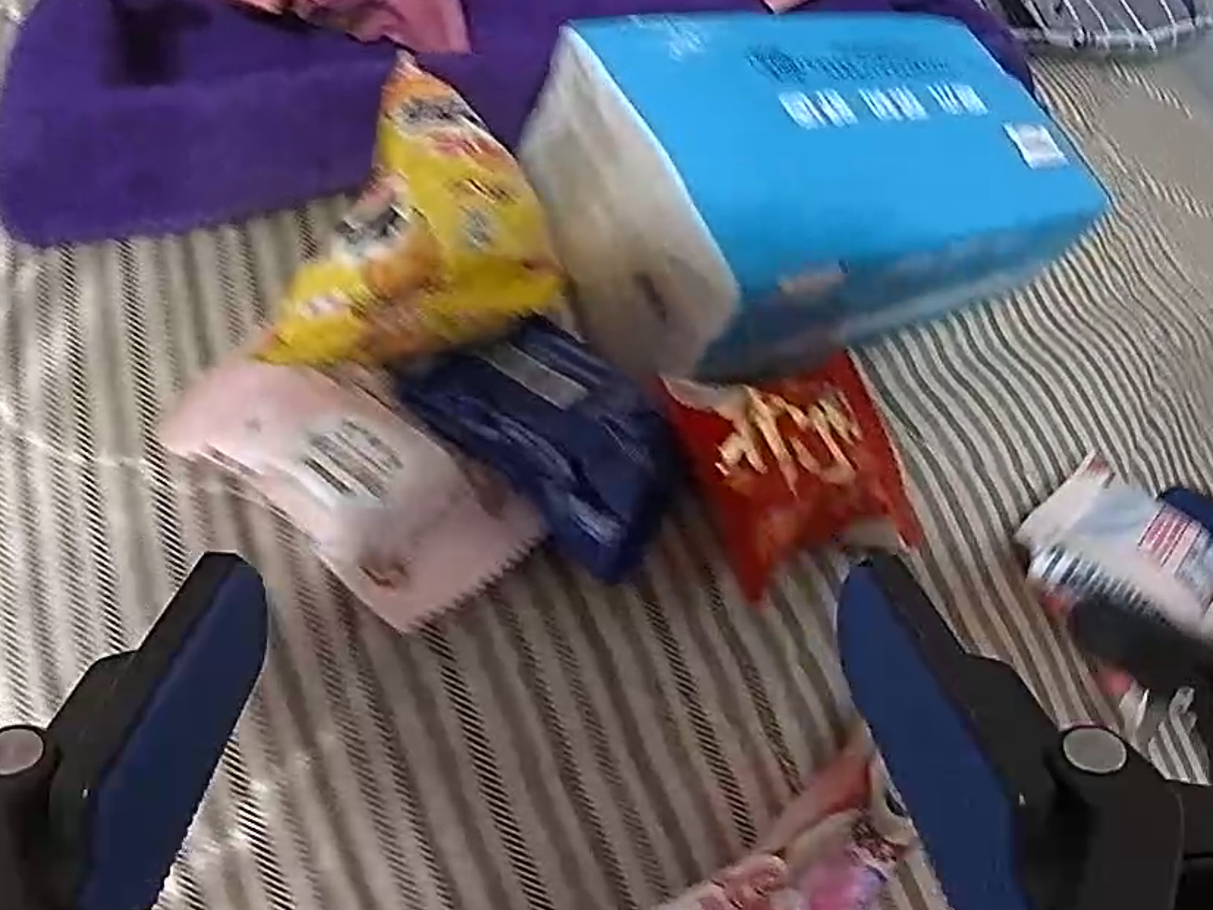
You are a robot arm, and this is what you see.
Operator: If a scanner swept across the photo starting from its right edge, which would it reach first, the red packet @ [791, 460] or the pale pink packet @ [401, 518]?
Robot: The red packet.
Operator: Is the red packet @ [791, 460] closer to the image's left edge than to its right edge?
Robot: No.
